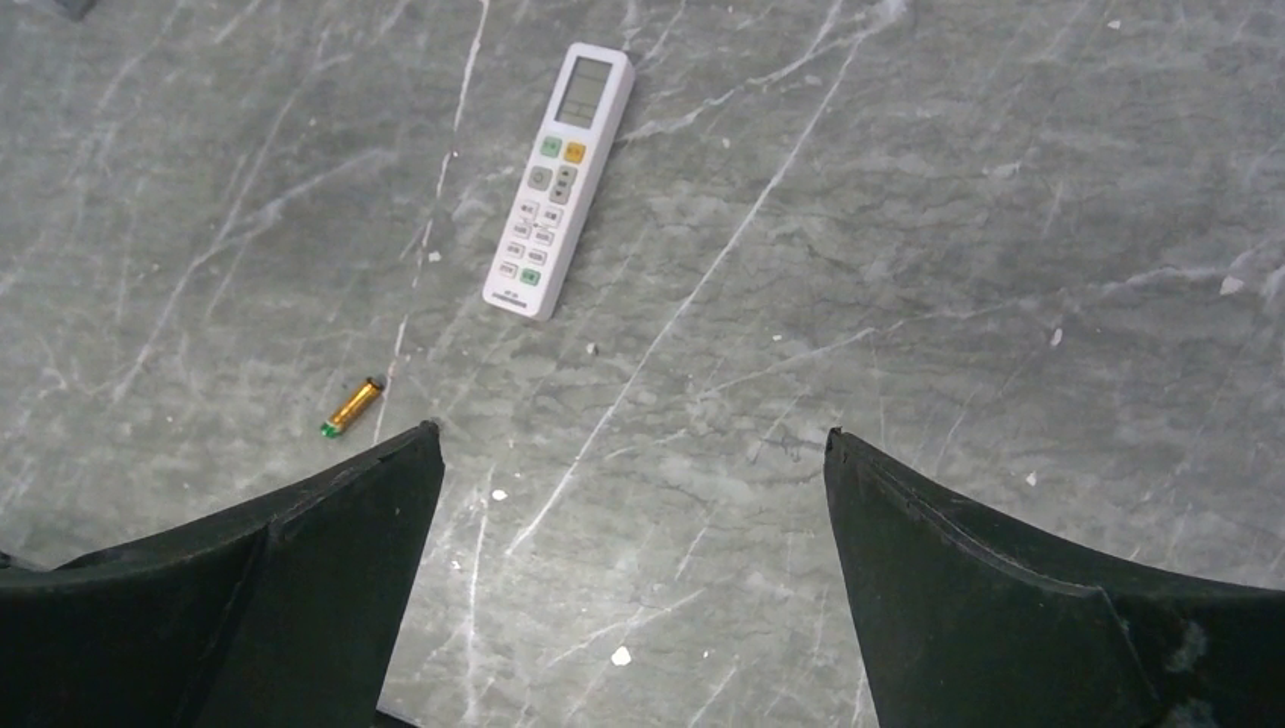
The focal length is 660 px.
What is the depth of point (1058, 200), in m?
0.310
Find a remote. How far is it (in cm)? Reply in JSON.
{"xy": [596, 76], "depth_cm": 34.8}
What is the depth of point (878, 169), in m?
0.330
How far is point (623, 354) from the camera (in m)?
0.351
